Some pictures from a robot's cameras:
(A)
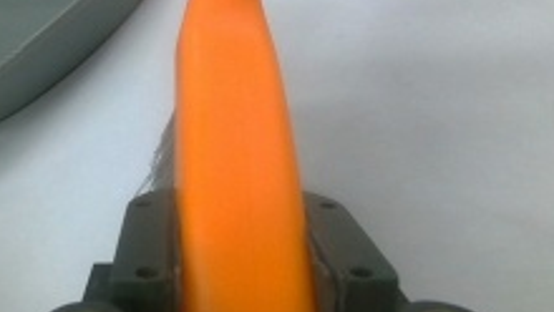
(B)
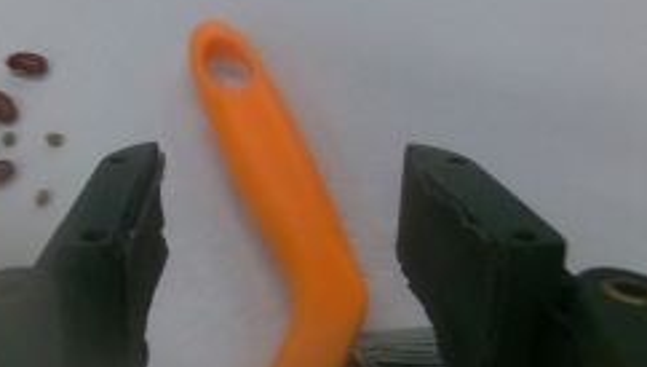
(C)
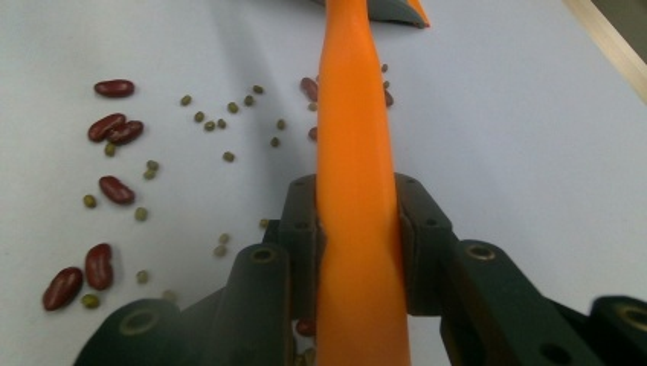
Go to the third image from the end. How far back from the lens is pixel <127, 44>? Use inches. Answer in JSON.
{"answer_in": 9.2}
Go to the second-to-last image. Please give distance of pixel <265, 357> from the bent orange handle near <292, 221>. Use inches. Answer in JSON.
{"answer_in": 1.4}
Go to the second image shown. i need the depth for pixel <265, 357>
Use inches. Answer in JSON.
{"answer_in": 6.1}
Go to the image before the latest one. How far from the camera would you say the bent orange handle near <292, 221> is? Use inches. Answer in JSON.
{"answer_in": 6.4}
